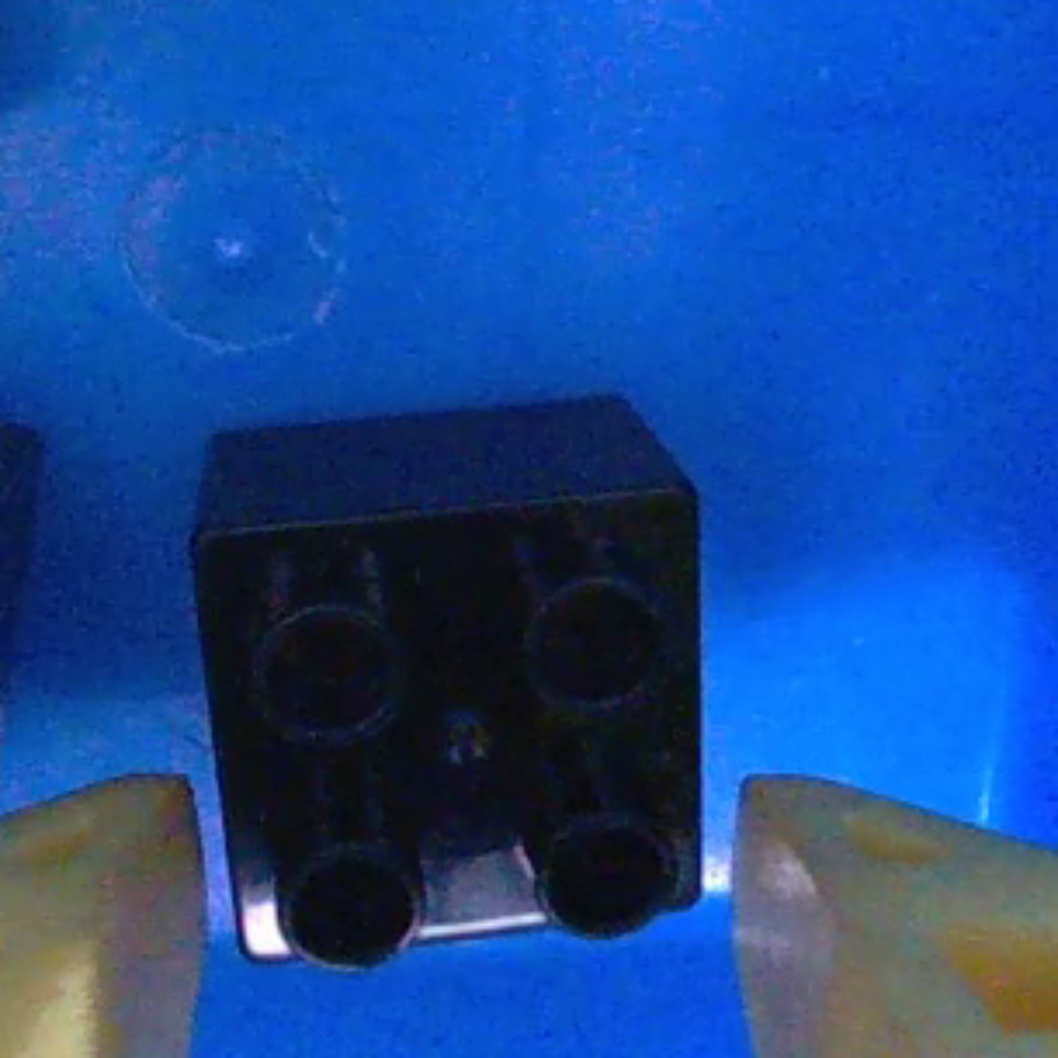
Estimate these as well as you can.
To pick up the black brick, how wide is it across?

Looks like 0.032 m.

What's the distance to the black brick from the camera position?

0.088 m or so.

